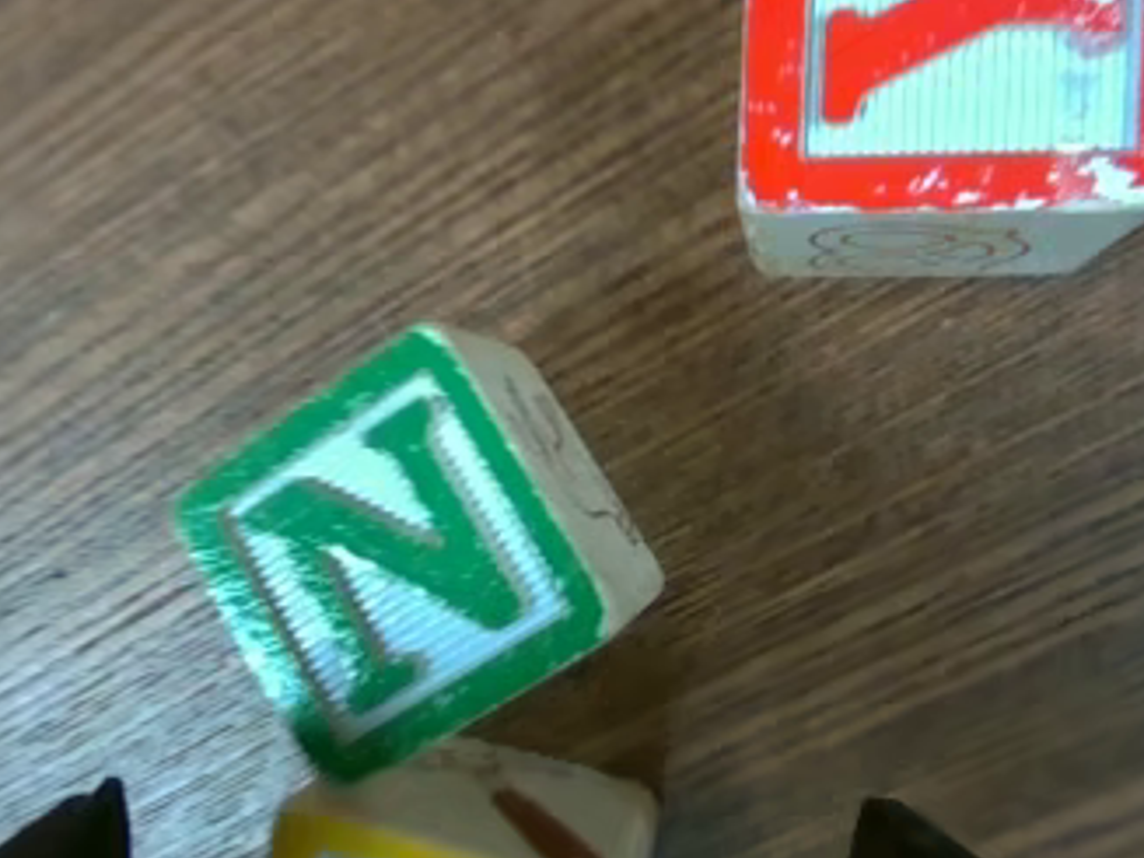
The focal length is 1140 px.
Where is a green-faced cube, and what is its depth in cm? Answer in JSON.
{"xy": [421, 558], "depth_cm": 9.3}
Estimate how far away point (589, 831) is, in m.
0.101
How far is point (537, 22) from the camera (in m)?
0.123
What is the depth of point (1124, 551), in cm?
10.6
